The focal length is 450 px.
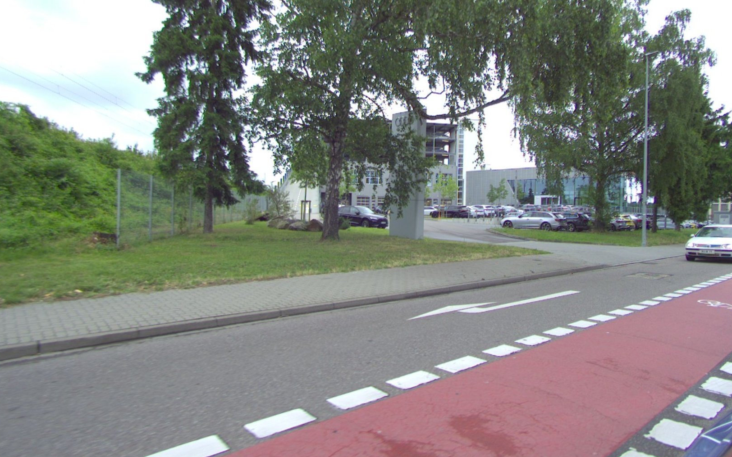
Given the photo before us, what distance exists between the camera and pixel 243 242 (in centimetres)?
1552

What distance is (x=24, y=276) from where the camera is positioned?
25.7 ft

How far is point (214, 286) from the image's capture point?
8.11 metres

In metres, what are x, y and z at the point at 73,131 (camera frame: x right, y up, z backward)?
(-21.04, 6.75, -31.54)

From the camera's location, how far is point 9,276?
787 centimetres

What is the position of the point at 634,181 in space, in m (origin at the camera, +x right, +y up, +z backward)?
(16.49, 2.82, -27.84)

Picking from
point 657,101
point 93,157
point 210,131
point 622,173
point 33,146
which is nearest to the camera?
point 210,131

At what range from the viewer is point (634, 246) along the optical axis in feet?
76.4

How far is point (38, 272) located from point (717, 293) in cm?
1332

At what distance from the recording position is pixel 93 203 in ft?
69.5

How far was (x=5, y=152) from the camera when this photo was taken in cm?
1989

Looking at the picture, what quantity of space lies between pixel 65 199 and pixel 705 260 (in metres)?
26.5

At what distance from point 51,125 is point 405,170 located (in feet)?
85.1

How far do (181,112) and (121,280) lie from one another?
1007cm

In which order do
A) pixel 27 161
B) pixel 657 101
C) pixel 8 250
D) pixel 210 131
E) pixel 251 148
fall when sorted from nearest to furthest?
pixel 8 250 → pixel 210 131 → pixel 251 148 → pixel 27 161 → pixel 657 101

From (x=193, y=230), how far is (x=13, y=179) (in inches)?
290

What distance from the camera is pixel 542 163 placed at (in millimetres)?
29525

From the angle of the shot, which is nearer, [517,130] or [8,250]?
[8,250]

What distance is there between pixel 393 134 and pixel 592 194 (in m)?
19.3

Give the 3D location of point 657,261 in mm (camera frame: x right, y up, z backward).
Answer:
(10835, -1192, -16939)

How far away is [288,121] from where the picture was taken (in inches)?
589

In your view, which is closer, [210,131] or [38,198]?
[210,131]

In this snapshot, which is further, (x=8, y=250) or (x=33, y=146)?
(x=33, y=146)
